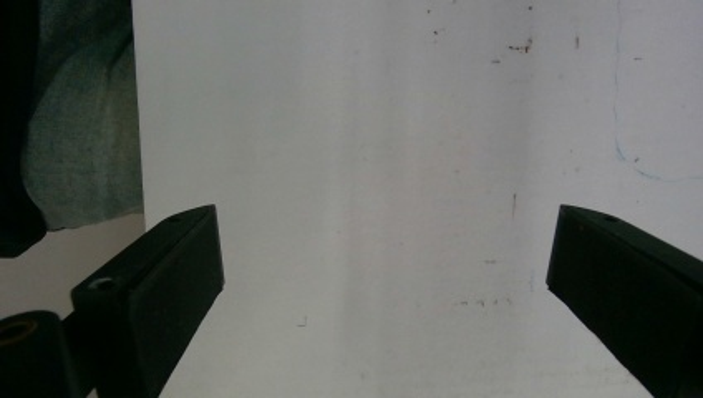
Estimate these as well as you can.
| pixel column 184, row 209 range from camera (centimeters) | 23 |
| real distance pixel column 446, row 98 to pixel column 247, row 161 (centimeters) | 13 |
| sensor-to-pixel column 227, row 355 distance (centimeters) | 24 |
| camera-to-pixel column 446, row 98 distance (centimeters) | 22 |
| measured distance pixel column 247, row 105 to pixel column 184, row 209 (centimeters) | 8 |
